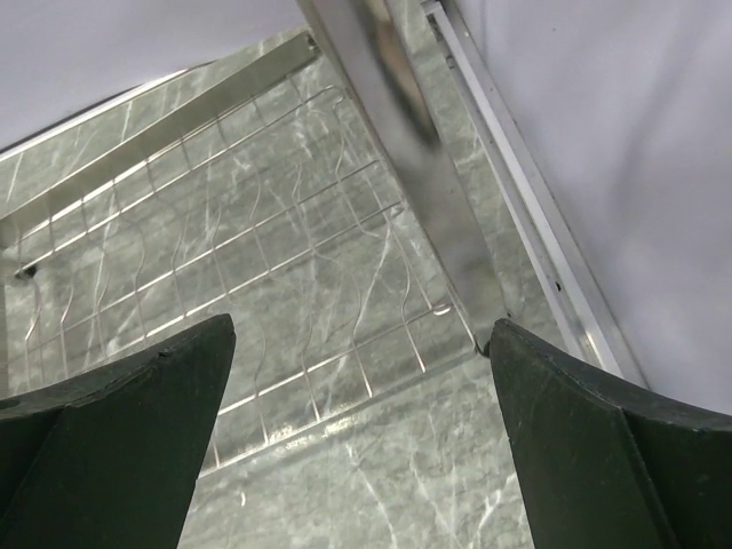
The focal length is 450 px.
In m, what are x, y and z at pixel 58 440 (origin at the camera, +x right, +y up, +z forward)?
(-0.049, -0.026, 0.070)

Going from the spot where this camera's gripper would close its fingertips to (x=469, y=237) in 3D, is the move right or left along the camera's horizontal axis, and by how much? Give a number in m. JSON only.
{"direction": "right", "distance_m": 0.043}

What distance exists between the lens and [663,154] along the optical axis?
199 millimetres

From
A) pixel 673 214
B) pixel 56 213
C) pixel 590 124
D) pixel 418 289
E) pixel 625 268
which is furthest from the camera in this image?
pixel 56 213

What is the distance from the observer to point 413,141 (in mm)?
140

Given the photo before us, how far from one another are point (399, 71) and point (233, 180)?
1.098 ft

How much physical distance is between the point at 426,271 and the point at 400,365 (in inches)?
2.93

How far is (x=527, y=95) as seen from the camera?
0.343m

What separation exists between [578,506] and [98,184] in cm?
52.6

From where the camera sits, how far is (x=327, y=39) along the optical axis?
0.116 meters

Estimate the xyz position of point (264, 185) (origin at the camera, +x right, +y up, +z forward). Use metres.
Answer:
(-0.101, 0.080, 0.415)

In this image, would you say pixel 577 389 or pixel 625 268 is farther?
pixel 625 268

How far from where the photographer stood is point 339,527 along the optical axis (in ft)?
1.028

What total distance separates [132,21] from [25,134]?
0.222 meters

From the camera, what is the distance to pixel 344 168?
15.67 inches

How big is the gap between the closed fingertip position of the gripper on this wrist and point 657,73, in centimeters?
16.0

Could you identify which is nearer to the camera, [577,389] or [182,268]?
[577,389]

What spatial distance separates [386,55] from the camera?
12.0cm

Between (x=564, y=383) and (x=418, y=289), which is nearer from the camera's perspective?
(x=564, y=383)

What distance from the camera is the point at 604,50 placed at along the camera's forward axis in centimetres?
21.6

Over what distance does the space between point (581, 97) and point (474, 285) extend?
0.142m

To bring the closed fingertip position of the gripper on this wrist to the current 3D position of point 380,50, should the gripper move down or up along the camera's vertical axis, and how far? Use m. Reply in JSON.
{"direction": "up", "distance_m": 0.077}

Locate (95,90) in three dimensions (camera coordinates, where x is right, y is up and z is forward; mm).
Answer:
(-320, 208, 511)

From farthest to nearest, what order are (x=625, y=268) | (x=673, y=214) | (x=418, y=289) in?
(x=418, y=289) > (x=625, y=268) > (x=673, y=214)

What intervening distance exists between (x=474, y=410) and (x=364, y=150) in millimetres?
234

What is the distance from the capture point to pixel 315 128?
41.9 cm

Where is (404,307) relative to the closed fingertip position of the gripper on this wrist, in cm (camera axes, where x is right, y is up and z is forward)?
(2.8, -0.8, 19.8)
